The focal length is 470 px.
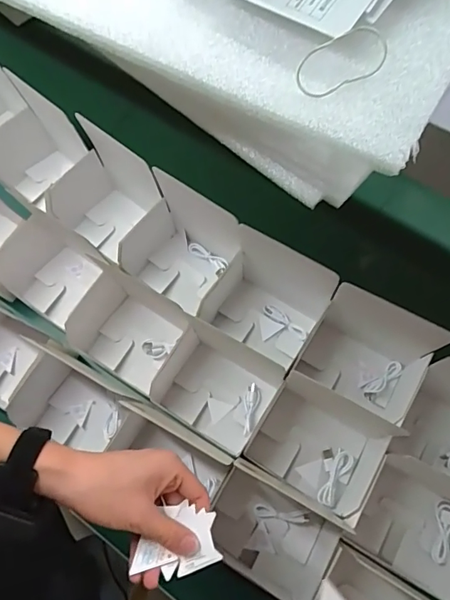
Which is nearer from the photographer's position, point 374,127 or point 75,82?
point 374,127

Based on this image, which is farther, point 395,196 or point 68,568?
point 395,196

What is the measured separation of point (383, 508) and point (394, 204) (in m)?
0.56

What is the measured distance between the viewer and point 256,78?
241mm

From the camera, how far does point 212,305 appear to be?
0.67 m

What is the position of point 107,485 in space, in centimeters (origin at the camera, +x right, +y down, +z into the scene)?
(-10.0, 15.7, 39.6)

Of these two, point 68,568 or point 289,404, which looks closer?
point 68,568

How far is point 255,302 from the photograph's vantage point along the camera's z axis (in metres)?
0.74

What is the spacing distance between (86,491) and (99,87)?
0.90m

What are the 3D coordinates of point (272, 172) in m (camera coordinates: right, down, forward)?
(0.029, -0.078, 0.287)

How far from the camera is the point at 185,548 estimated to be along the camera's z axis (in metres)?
0.42

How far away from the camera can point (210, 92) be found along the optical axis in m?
0.25

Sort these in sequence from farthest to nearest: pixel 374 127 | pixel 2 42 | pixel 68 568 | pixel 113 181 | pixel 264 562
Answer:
pixel 2 42
pixel 113 181
pixel 264 562
pixel 68 568
pixel 374 127

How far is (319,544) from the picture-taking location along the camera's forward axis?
623 millimetres

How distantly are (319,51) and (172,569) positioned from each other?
0.41 metres

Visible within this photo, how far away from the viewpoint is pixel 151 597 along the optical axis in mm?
1254

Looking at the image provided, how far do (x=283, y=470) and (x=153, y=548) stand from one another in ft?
0.91

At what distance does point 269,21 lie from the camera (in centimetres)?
25.1

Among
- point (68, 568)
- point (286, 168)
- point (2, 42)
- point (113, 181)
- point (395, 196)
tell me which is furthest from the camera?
point (2, 42)

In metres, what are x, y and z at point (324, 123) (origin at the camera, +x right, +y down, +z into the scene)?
(0.049, -0.087, 0.231)

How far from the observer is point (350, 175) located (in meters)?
0.24

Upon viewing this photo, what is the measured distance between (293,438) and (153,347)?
0.24 metres

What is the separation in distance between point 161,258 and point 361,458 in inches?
17.10
